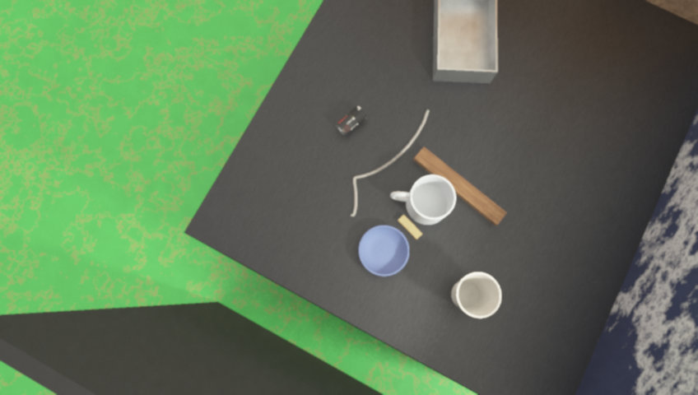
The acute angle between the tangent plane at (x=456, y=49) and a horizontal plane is 0°.
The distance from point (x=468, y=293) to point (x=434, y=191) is 21.9 centimetres.
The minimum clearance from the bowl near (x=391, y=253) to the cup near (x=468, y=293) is 10.4 centimetres.
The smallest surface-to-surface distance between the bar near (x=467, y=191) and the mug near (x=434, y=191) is 1.1 centimetres.
